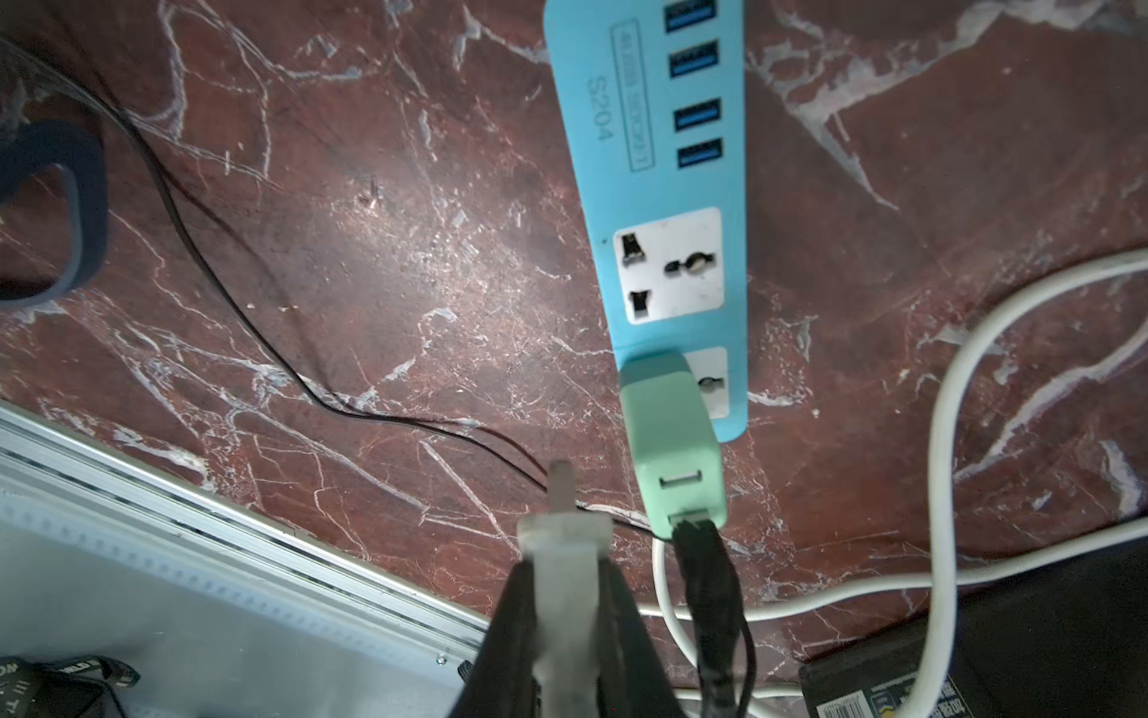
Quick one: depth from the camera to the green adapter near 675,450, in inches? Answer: Approximately 4.7 inches
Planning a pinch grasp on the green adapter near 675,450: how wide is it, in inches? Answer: Approximately 1.0 inches
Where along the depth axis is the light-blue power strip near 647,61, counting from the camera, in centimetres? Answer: Approximately 10.6 centimetres
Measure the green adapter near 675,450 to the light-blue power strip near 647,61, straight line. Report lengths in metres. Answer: Approximately 0.099 metres
